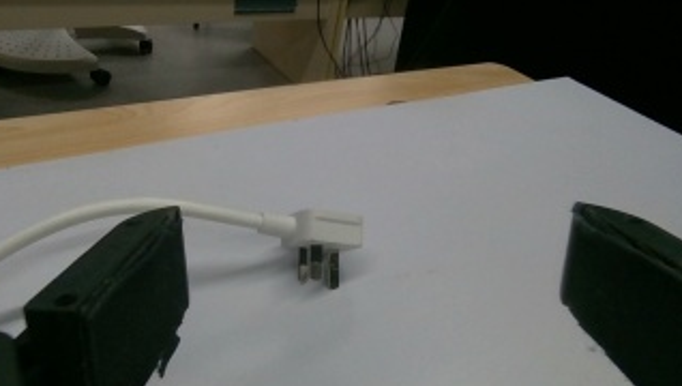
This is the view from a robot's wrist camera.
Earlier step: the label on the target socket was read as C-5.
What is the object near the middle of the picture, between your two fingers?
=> A white three-pin power plug
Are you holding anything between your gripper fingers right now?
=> No, my gripper is open and isn't holding anything.
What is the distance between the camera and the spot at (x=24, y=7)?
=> 110.6 cm
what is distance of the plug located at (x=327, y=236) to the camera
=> 22.8 cm
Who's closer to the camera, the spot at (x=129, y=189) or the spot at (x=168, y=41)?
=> the spot at (x=129, y=189)
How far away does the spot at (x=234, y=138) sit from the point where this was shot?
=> 34.3 cm
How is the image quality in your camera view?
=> The image is a bit soft and grainy, with dim, muted lighting.
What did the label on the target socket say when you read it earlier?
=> The label on the target socket was read as C-5.
